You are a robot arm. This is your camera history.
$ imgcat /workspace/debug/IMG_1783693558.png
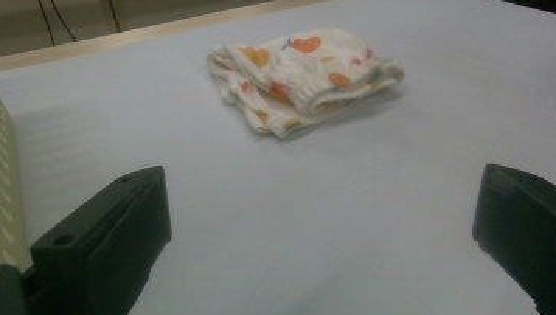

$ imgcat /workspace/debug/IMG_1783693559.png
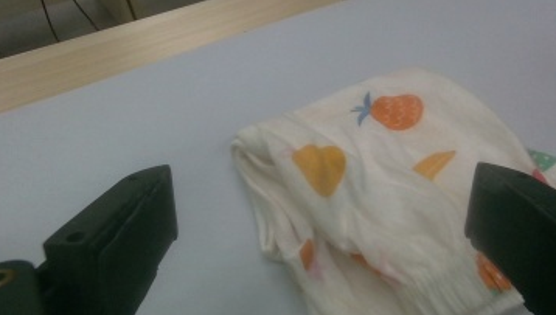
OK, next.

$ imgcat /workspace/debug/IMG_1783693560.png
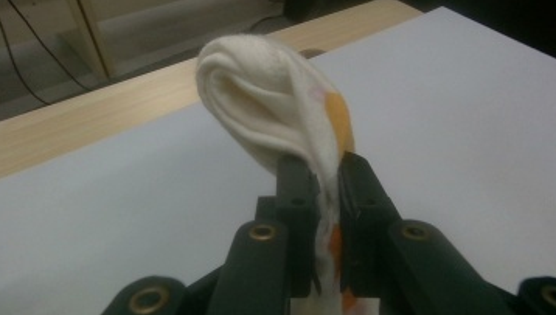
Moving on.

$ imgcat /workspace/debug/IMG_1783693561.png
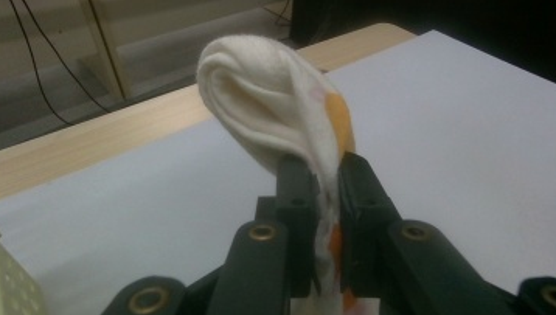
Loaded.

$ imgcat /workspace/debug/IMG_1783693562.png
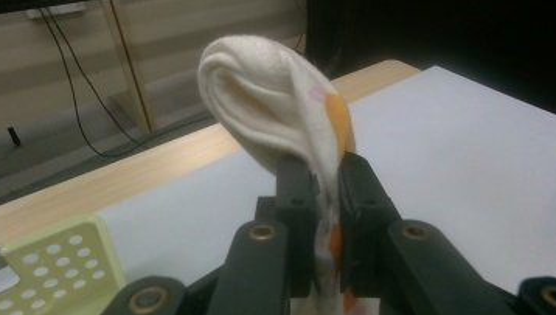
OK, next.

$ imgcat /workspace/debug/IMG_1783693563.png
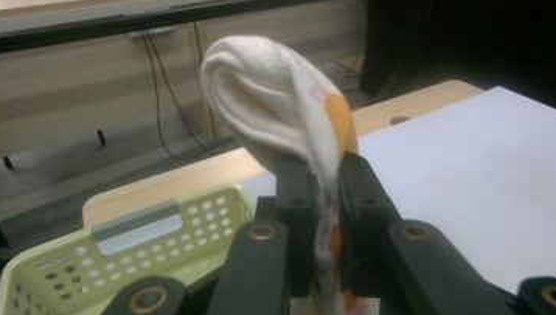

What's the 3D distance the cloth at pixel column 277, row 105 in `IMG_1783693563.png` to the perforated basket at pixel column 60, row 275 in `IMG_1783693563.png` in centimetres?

31.1 cm.

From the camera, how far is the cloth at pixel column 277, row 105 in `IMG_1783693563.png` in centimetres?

10.6 cm.

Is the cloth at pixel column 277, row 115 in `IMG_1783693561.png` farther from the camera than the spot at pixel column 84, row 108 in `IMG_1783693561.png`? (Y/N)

N.

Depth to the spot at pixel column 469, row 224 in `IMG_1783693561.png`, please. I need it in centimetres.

29.3 cm.

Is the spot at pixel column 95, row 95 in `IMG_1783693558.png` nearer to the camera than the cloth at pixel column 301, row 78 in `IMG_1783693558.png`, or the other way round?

The cloth at pixel column 301, row 78 in `IMG_1783693558.png`.

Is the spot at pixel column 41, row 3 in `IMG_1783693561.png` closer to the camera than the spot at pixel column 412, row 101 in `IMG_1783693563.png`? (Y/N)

N.

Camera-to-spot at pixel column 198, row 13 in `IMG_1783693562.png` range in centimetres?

141.5 cm.

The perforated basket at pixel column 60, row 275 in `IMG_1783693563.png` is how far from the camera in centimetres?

31.1 cm.

